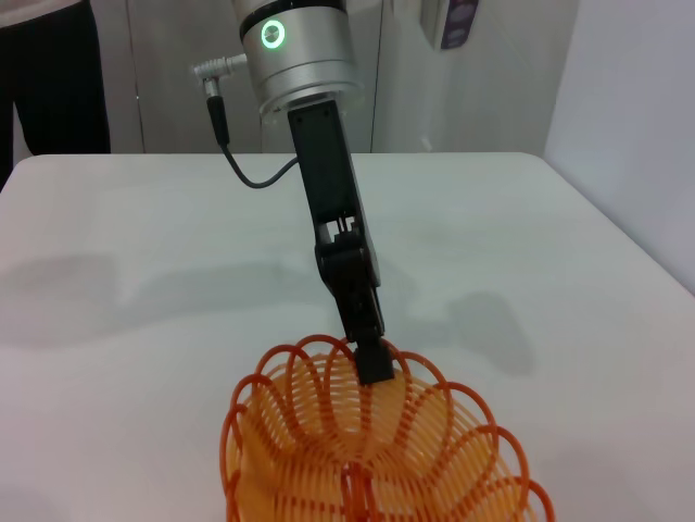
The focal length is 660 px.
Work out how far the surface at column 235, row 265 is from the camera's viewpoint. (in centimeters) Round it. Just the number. 57
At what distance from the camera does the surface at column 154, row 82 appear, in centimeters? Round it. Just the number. 160
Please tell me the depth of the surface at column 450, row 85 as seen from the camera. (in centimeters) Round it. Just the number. 132
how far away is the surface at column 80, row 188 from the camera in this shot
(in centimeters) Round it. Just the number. 66
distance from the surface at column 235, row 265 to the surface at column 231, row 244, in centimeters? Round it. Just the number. 4
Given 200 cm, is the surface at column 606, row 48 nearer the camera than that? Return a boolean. True
